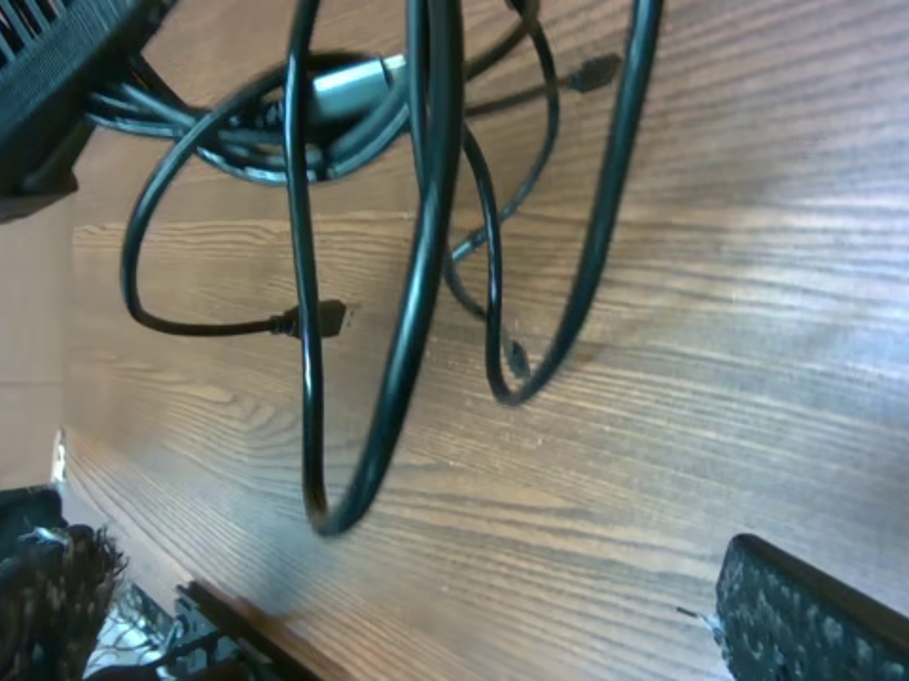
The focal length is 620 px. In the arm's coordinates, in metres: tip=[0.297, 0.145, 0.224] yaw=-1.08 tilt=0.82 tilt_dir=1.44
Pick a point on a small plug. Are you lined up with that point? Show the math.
Small plug: at (595, 74)
Going straight down, the gripper lands at: (770, 424)
Error right in the image ≈ -0.082 m
Error up in the image ≈ 0.180 m
Image right, in the arm's axes = (cos(yaw), sin(yaw)) = (cos(-1.08), sin(-1.08)) = (0.471, -0.882)
Image up, in the arm's axes = (-sin(yaw), cos(yaw)) = (0.882, 0.471)
Move = error right * image right + error up * image up = -0.082 * (0.471, -0.882) + 0.180 * (0.882, 0.471) = (0.120, 0.157) m
Target = tip + move = (0.297, 0.145) + (0.120, 0.157) = (0.417, 0.302) m
Distance to move = sqrt(0.120^2 + 0.157^2) = 0.198 m
Lined up (within 0.02 m)? 0.198 >= 0.02, so no
